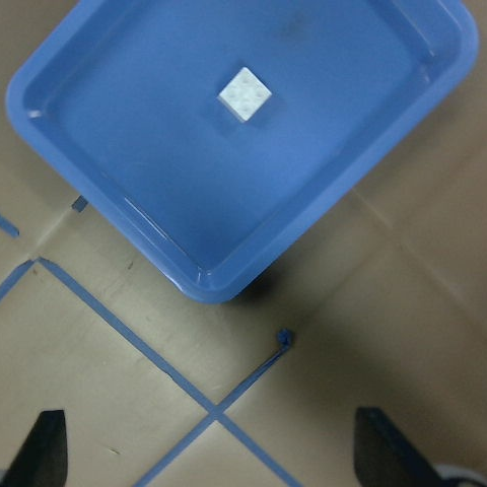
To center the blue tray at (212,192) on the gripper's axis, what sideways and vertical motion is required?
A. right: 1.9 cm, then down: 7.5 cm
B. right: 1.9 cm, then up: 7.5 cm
B.
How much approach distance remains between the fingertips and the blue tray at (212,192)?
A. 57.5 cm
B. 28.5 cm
B.
